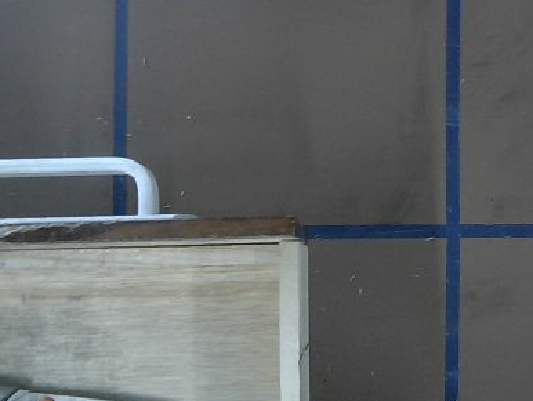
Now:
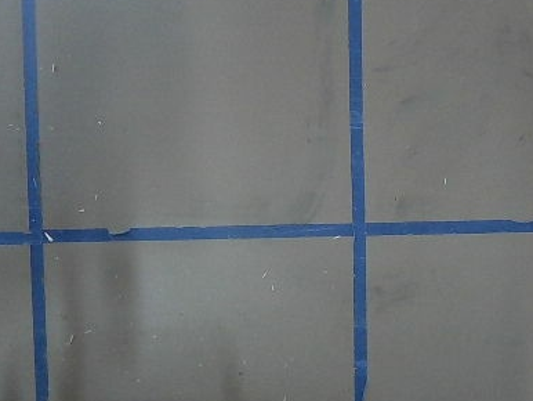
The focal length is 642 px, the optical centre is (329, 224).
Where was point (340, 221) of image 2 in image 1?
[433, 222]
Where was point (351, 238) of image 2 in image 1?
[444, 240]
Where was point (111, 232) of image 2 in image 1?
hidden
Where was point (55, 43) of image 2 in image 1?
[147, 36]
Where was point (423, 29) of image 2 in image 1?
[524, 23]
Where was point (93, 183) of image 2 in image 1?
[179, 178]
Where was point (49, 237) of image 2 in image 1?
hidden
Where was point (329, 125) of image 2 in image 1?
[424, 121]
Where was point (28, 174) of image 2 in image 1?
hidden
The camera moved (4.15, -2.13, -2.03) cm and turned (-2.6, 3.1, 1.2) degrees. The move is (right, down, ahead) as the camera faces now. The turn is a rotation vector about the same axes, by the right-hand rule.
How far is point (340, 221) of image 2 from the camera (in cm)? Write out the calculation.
Match in image 1: (433, 222)
Lens distortion: small
Without the rotation = (433, 222) rotated by (2.6, -3.1, -1.2) degrees = (397, 191)
Parallax in x = 397 − 340 = 57 px
Pixels from centre = 397 − 329 = 68 px
Depth = (focal length × move right − pixels from centre × move ahead) ÷ parallax = (642 × 4.15 − 68 × (-2.03)) ÷ 57 = (2664.3 − (-138.04)) ÷ 57 = 2802.34 ÷ 57 = 49.2 cm
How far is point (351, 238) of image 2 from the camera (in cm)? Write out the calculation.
Match in image 1: (444, 240)
Lens distortion: small
Without the rotation = (444, 240) rotated by (2.6, -3.1, -1.2) degrees = (408, 209)
Parallax in x = 408 − 351 = 57 px
Pixels from centre = 408 − 329 = 79 px
Depth = (focal length × move right − pixels from centre × move ahead) ÷ parallax = (642 × 4.15 − 79 × (-2.03)) ÷ 57 = (2664.3 − (-160.37)) ÷ 57 = 2824.67 ÷ 57 = 49.6 cm
